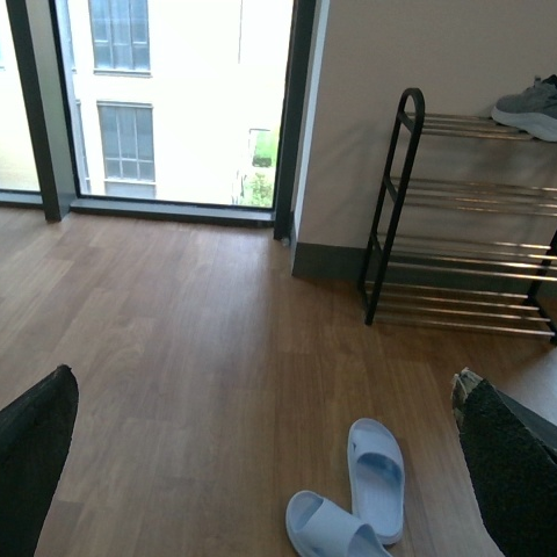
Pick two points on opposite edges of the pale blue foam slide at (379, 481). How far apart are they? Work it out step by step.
True size: about 8.3 cm
Endpoints: (351, 481), (404, 481)
Size in the image = 404 - 351 = 53 px
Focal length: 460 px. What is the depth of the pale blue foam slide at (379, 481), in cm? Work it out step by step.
Depth = focal length * true size / size in the image = 460 * 8.3 / 53 = 72.0 cm
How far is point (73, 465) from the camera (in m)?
0.760
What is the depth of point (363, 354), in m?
1.000
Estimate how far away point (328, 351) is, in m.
1.009
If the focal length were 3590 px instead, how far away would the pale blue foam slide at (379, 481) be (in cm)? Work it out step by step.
Depth = focal length * true size / size in the image = 3590 * 8.3 / 53 = 562.2 cm
